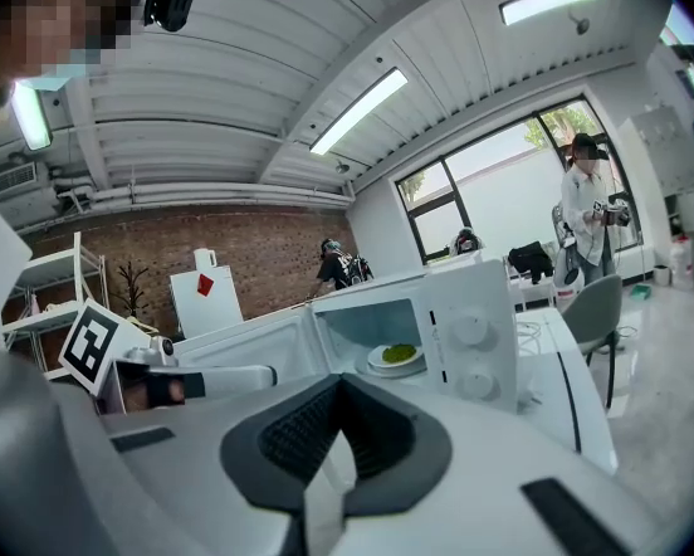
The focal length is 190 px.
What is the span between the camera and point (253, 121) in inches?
54.12

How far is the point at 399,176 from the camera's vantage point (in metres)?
2.814

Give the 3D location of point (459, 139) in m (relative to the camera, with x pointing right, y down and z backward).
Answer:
(1.516, -1.856, -2.005)

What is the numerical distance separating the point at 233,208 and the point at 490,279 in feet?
8.771

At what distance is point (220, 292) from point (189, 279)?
0.268m

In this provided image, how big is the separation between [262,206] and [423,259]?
8.234 ft

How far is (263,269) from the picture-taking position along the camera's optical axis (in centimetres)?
225.4

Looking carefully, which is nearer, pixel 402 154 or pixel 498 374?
pixel 498 374

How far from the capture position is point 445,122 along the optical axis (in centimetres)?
195.1

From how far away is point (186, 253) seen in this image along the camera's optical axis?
1.661 metres

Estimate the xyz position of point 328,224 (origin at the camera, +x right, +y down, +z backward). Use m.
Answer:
(-0.313, -0.930, -3.216)

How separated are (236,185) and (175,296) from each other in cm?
135.9

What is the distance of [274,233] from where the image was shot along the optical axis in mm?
2470

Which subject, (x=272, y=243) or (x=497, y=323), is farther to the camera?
(x=272, y=243)

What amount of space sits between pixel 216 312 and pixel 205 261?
477 mm

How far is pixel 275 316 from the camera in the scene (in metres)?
0.375

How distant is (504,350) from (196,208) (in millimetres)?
2686

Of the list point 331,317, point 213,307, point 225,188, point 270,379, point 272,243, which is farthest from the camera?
point 272,243

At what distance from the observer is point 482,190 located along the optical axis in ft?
6.992

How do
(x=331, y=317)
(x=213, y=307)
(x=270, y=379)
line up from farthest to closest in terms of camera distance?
(x=213, y=307)
(x=331, y=317)
(x=270, y=379)

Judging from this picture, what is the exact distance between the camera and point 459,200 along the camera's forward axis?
2.350 m

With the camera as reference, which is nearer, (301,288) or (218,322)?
(218,322)

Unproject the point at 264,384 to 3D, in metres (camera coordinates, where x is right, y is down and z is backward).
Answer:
(-0.072, 0.094, -0.146)
